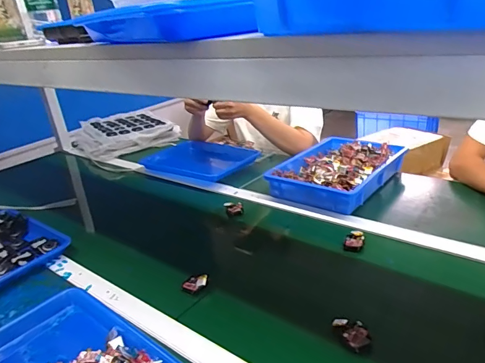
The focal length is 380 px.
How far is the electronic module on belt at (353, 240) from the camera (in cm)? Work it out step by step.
Edge pixels: (343, 242), (365, 242)
Physical span ~ 4.4 cm
Span in pixels = 365 - 343 = 22 px
Distance = focal length * physical span / span in pixels = 380 * 4.4 / 22 = 76.0 cm
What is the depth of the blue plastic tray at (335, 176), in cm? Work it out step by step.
Edge pixels: (264, 177), (406, 149)
Physical span ~ 39.4 cm
Span in pixels = sqrt((406 - 264)**2 + (177 - 149)**2) = 145 px
Distance = focal length * physical span / span in pixels = 380 * 39.4 / 145 = 103.3 cm
